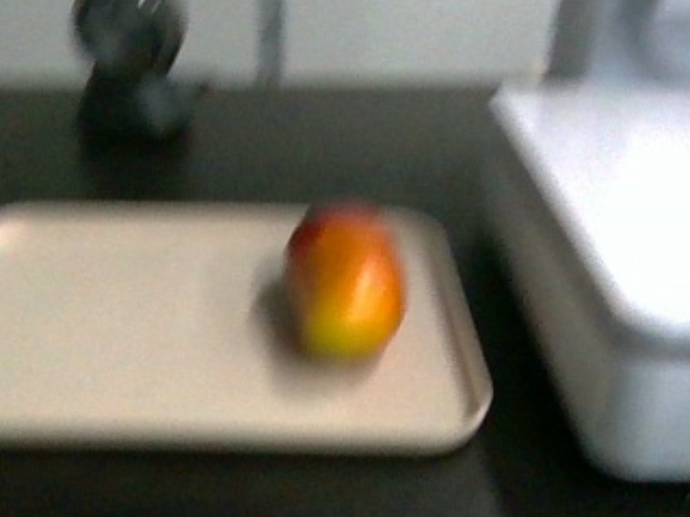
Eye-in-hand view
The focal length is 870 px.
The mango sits 17.2 in from the camera.
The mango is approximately 2.5 in in width.
